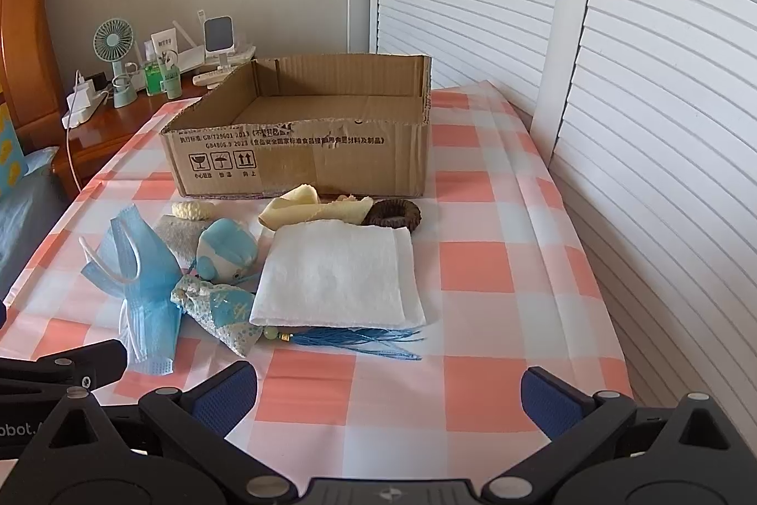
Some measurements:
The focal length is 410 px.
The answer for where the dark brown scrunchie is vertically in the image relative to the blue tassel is up.
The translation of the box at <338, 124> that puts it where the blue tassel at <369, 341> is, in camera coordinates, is 29 millimetres right, 169 millimetres down and 56 millimetres back.
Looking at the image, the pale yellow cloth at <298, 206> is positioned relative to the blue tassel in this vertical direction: up.
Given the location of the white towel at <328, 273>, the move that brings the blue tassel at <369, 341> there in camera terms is 29 millimetres left, 45 millimetres up and 17 millimetres forward.
